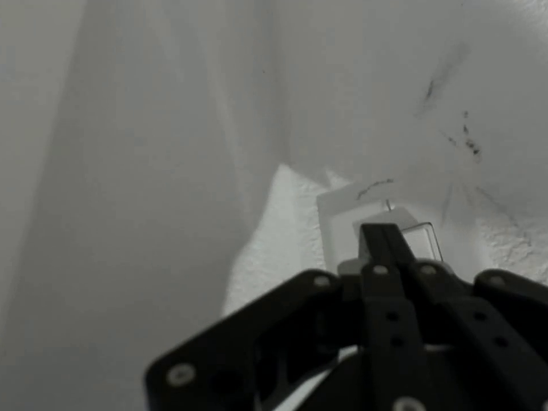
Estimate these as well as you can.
Which one is less deep in the scene, the surface at (395, 307) or the surface at (486, 87)?
the surface at (395, 307)
How far is the surface at (286, 116) from me, looking through this camera?
27.1cm
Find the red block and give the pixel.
not in this picture
What's the camera's distance to the light switch?
21.5cm
